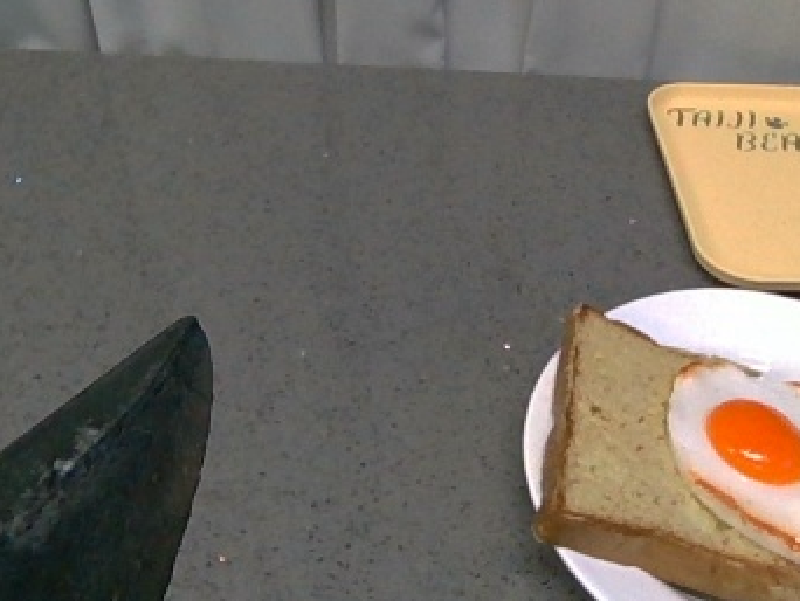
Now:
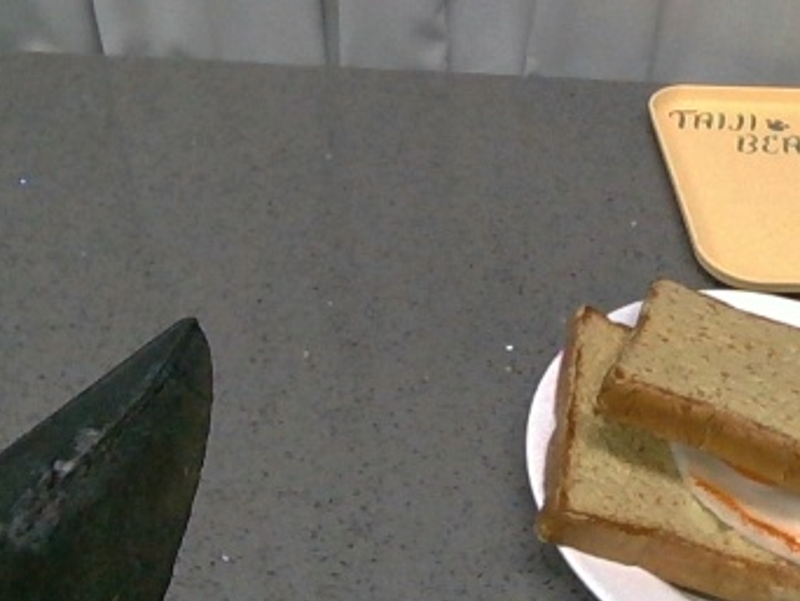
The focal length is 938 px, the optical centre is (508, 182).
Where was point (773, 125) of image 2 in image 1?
[771, 122]
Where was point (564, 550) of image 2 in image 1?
[561, 551]
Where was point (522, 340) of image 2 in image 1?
[520, 339]
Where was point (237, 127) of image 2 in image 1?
[234, 125]
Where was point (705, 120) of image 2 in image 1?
[703, 117]
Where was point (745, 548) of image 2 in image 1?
[744, 547]
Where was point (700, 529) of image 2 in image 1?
[699, 529]
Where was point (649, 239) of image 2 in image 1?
[647, 237]
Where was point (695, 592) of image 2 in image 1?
[693, 592]
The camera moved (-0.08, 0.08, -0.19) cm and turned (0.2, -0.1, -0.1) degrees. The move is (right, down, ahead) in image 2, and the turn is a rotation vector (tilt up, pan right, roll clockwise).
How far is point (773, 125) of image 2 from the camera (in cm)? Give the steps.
In image 1: (771, 122)
Lens distortion: small
Without the rotation = (771, 122) rotated by (-0.2, 0.1, 0.1) degrees = (773, 126)
Shift in y = 126 - 125 = 1 px, too small to triangulate
Depth ≈ 69.3 cm
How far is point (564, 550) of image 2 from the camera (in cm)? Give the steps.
In image 1: (561, 551)
Lens distortion: small
Without the rotation = (561, 551) rotated by (-0.2, 0.1, 0.1) degrees = (562, 555)
Shift in y = 555 - 550 = 5 px, too small to triangulate
Depth ≈ 34.8 cm
